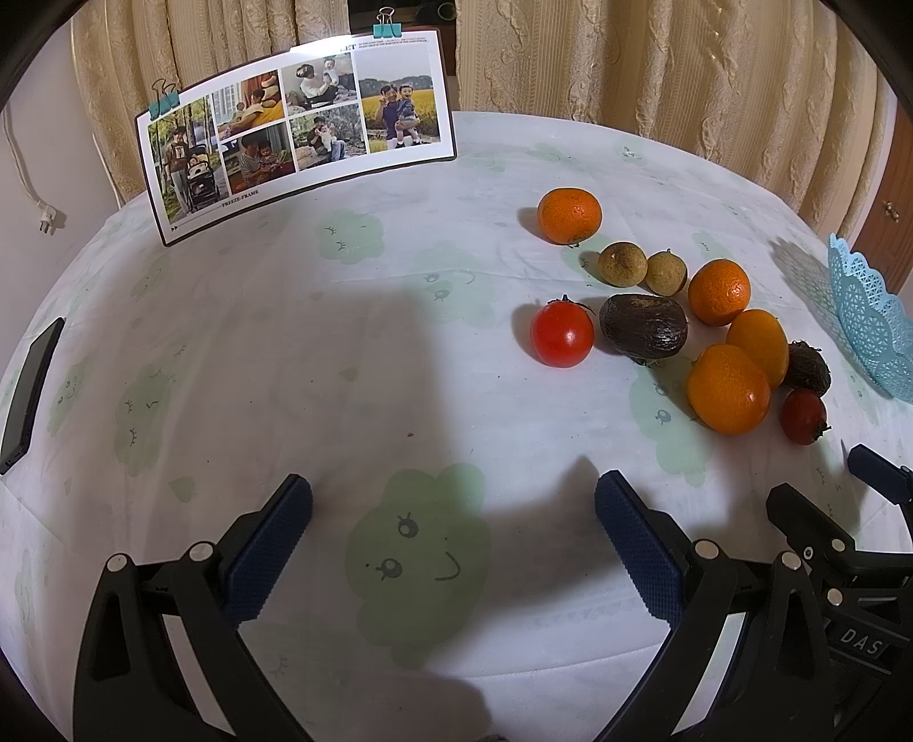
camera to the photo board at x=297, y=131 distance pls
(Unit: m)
Depth: 0.225 metres.
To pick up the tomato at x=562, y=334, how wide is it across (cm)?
Looks like 2.7 centimetres.
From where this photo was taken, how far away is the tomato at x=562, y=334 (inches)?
Around 5.1 inches.
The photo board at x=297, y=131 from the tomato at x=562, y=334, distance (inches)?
About 11.0 inches.
